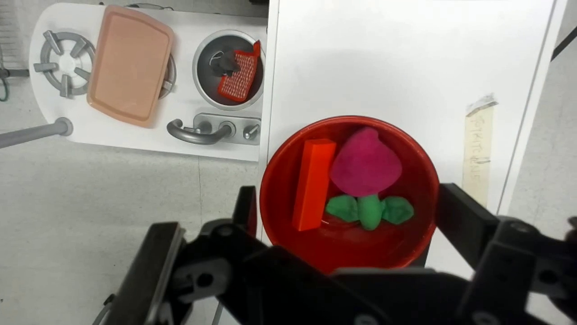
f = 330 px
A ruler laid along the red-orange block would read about 9.2 cm.
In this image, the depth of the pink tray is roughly 69.2 cm.
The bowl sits 31.9 cm from the camera.
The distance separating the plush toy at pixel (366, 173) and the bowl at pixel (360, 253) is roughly 7.9 cm.
